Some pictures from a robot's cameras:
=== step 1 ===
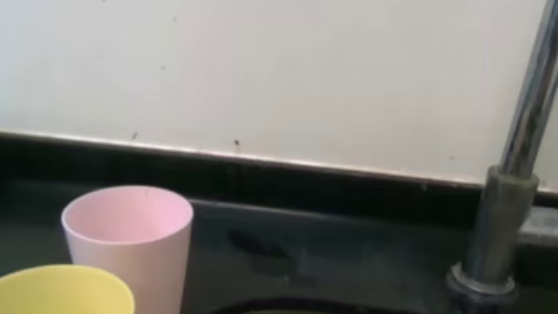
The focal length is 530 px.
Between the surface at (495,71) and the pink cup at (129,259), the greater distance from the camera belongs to the surface at (495,71).
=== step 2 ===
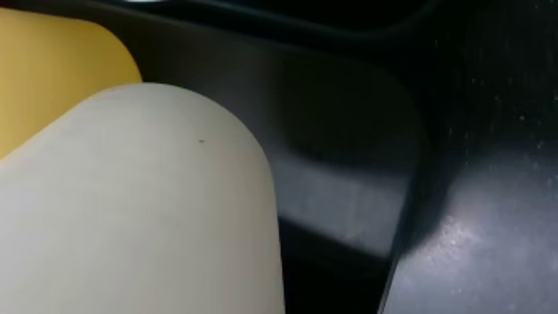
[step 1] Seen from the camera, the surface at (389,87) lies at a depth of nineteen inches.
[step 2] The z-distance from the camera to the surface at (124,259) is three inches.
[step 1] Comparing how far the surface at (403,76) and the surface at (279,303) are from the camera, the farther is the surface at (403,76).
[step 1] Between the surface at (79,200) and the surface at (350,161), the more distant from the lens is the surface at (350,161).
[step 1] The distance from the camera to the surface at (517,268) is eighteen inches.
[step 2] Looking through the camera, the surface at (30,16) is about seven inches away.
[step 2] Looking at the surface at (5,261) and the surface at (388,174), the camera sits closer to the surface at (5,261).
